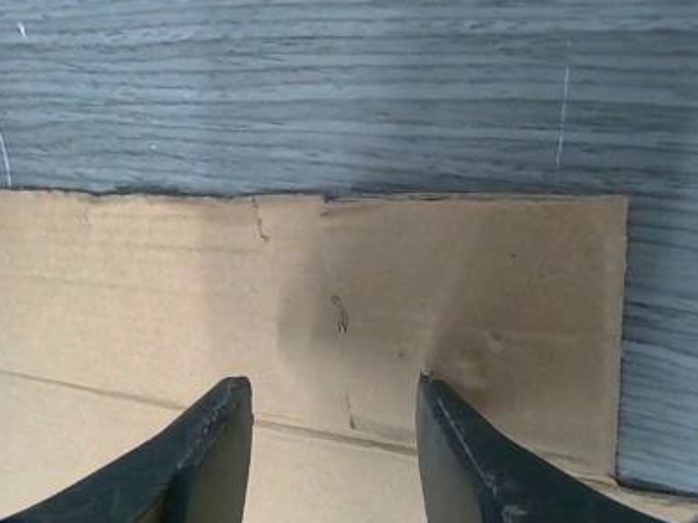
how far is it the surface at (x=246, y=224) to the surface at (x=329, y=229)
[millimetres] about 21 millimetres
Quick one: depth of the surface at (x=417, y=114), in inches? about 5.4 inches
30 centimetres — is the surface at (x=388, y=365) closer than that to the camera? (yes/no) yes
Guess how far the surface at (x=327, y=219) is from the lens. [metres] about 0.151 metres
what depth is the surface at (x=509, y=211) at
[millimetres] about 133 millimetres
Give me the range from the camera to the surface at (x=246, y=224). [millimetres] about 161 millimetres
